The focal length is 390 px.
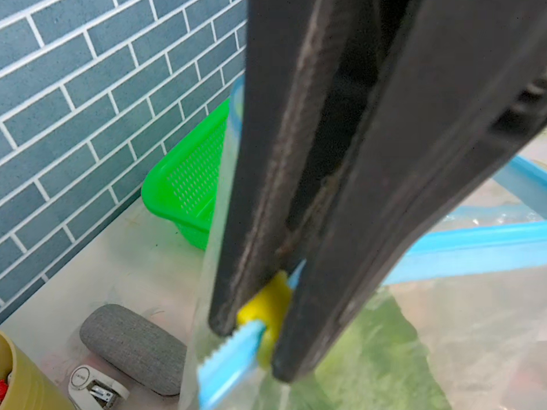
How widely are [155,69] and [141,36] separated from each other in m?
0.053

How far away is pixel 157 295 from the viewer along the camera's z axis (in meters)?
0.498

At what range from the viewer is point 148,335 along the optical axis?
41.8 centimetres

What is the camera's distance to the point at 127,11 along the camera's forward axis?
54.5cm

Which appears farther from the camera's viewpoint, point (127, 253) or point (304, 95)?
point (127, 253)

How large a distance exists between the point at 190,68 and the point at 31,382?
53.5cm

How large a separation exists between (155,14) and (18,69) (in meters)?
0.226

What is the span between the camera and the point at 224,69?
76.6cm

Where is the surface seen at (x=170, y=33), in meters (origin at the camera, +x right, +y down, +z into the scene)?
(-0.171, -0.258, 0.625)

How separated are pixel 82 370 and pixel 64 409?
81 millimetres

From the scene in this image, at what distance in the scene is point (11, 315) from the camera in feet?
1.633

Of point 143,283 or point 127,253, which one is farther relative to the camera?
point 127,253

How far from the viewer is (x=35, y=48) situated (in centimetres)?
45.2

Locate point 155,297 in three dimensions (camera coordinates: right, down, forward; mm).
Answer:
(-157, 115, 494)

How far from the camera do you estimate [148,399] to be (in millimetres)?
400

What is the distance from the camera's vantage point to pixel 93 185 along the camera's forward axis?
575mm

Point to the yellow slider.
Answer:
(267,303)

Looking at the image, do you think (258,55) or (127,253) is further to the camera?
(127,253)
